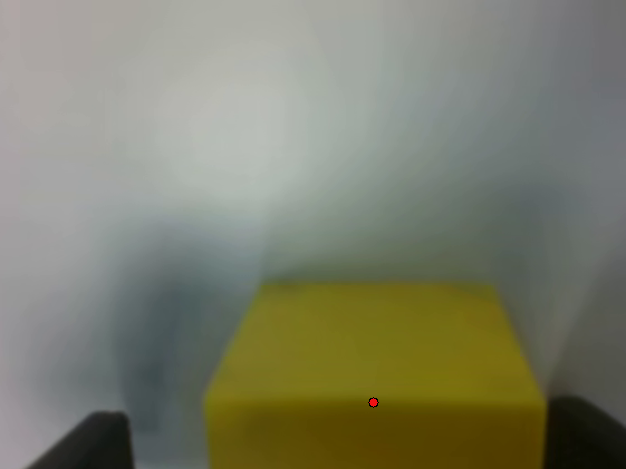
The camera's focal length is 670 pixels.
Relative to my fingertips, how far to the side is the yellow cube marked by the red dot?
right: 4 mm
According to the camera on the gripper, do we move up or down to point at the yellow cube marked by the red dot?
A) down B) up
B) up
